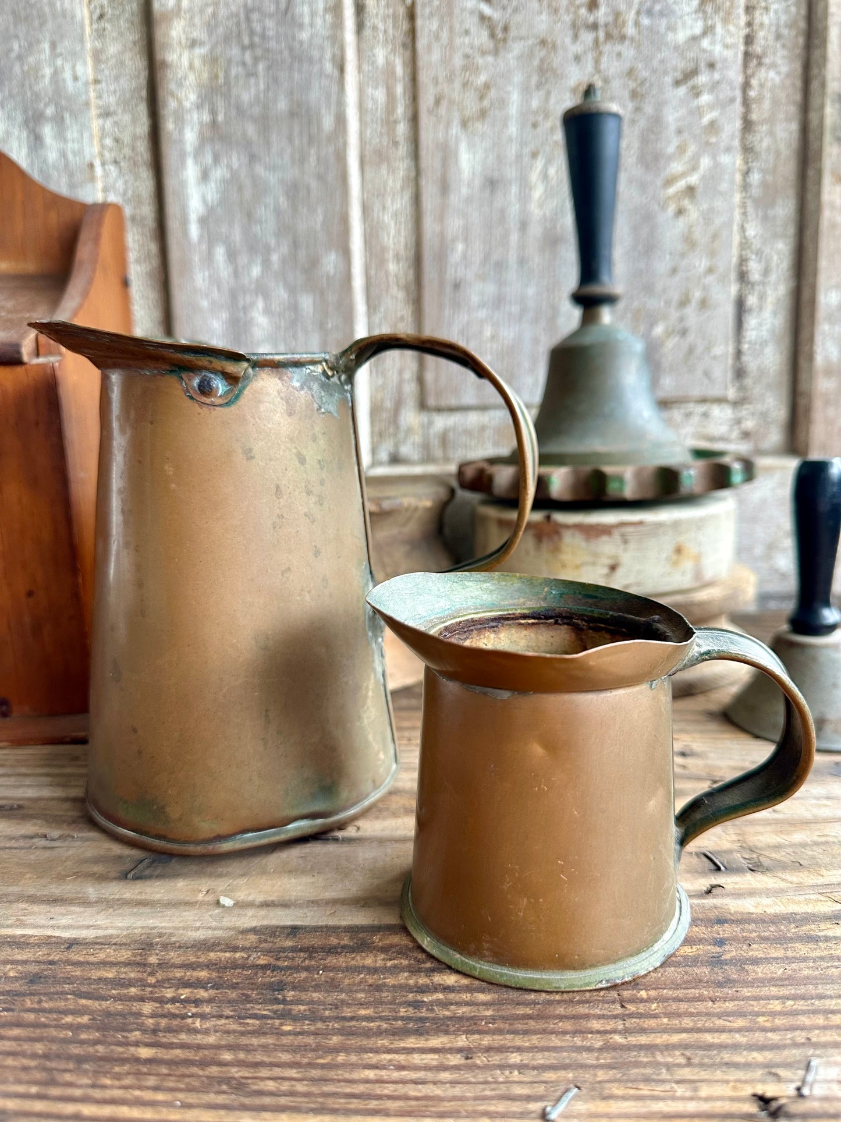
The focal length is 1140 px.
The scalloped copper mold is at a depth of 55.3 cm.
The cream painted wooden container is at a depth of 57.2 cm.
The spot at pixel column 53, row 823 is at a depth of 46.6 cm.
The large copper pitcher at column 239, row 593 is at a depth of 42.2 cm.
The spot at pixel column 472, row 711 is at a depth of 35.9 cm.
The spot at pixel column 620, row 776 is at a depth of 35.6 cm.
